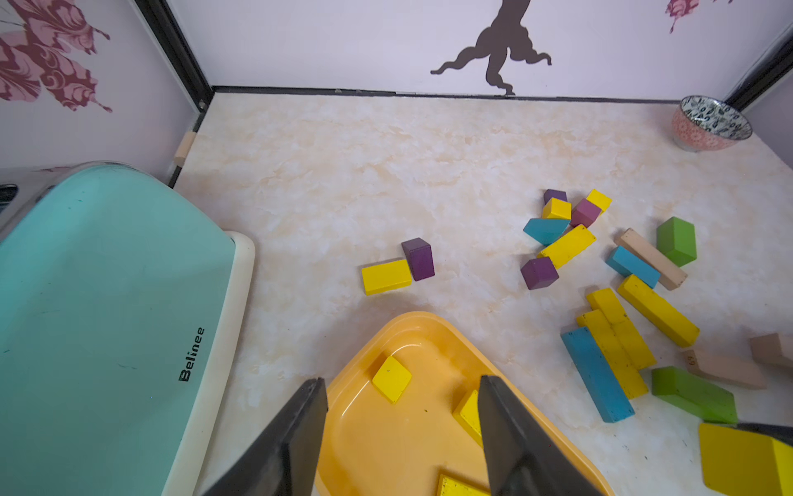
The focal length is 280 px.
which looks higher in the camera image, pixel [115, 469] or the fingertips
the fingertips
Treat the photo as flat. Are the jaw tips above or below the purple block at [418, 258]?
below
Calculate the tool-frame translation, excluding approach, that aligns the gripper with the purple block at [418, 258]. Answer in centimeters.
right by 2.4 cm; down by 9.6 cm
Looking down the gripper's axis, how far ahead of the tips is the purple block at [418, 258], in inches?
9.6 in
